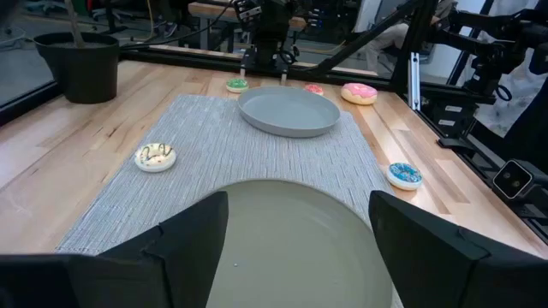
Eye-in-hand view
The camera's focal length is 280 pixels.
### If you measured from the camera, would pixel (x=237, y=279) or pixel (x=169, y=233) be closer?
In this photo, of pixel (x=237, y=279) and pixel (x=169, y=233), the one closer to the camera is pixel (x=169, y=233).

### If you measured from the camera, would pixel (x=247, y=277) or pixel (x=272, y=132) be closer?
In this photo, of pixel (x=247, y=277) and pixel (x=272, y=132), the one closer to the camera is pixel (x=247, y=277).

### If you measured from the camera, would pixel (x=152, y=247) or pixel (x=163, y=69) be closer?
In this photo, of pixel (x=152, y=247) and pixel (x=163, y=69), the one closer to the camera is pixel (x=152, y=247).

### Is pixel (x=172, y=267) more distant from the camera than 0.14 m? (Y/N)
N

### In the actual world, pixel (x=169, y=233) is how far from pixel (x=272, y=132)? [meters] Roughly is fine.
The Euclidean distance from pixel (x=169, y=233) to pixel (x=272, y=132) measures 0.40 m.

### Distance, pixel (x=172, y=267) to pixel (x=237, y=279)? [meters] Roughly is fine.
The segment joining pixel (x=172, y=267) and pixel (x=237, y=279) has a length of 0.19 m.

